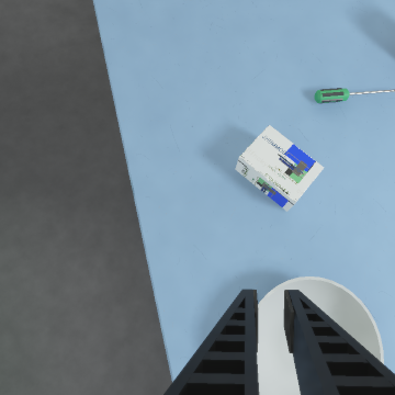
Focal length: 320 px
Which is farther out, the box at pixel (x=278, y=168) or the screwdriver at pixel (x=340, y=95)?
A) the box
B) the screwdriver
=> B
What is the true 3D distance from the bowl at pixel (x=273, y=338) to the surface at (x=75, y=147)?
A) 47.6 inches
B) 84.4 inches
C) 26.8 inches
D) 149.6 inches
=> A
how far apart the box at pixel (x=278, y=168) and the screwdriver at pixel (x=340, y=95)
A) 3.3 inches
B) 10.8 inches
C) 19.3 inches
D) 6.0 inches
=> D
